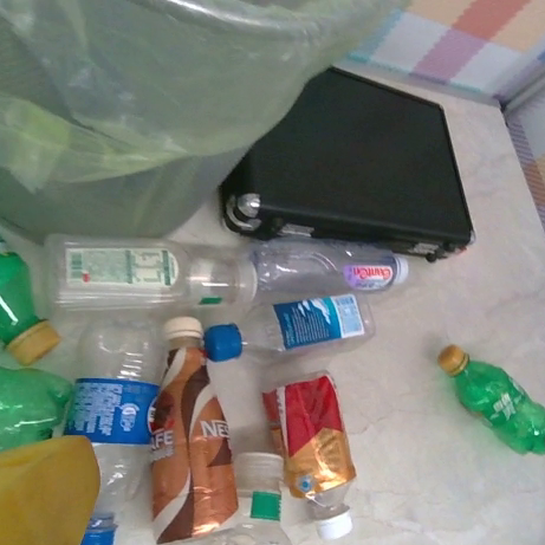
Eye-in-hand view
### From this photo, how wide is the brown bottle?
5.3 centimeters.

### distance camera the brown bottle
31.0 centimeters.

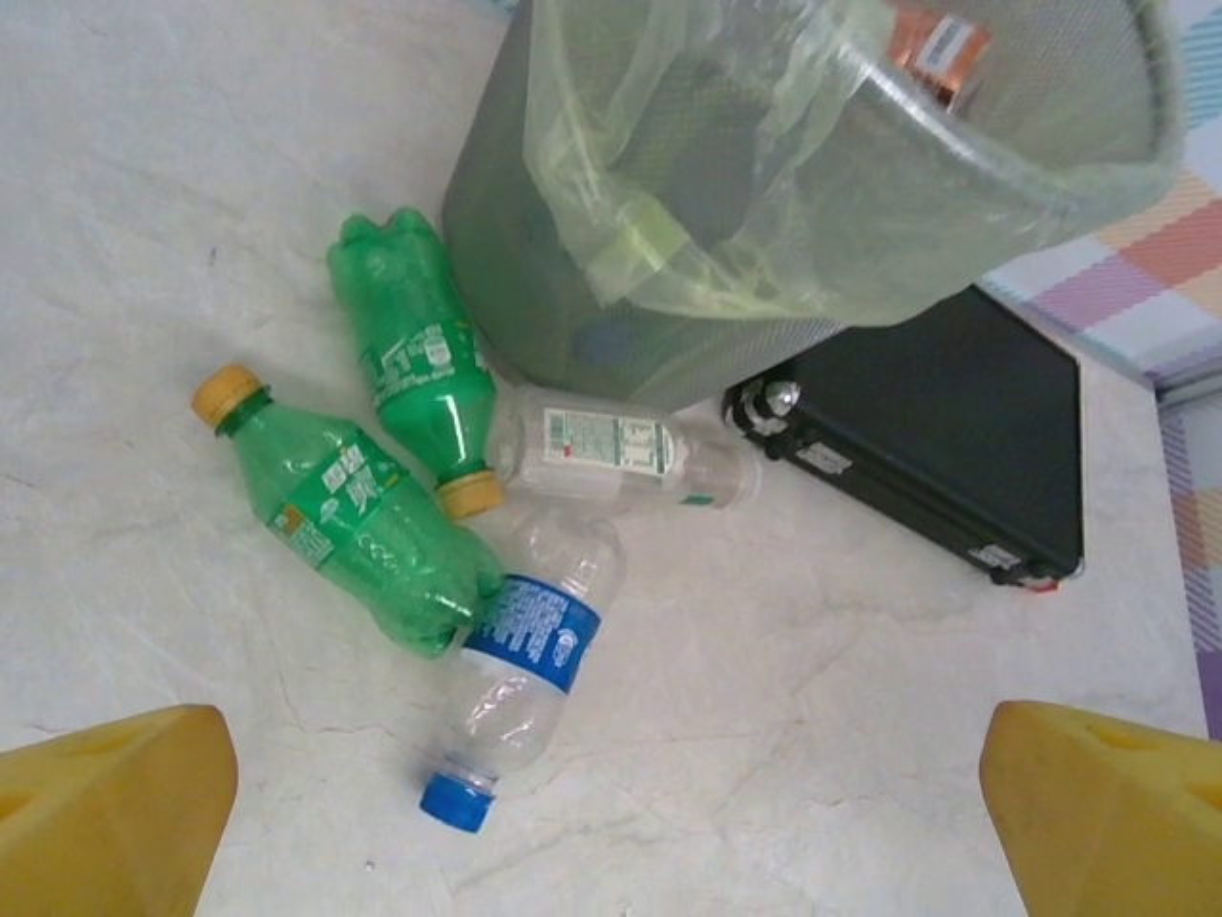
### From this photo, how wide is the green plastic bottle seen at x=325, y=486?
5.7 centimeters.

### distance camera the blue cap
33.1 centimeters.

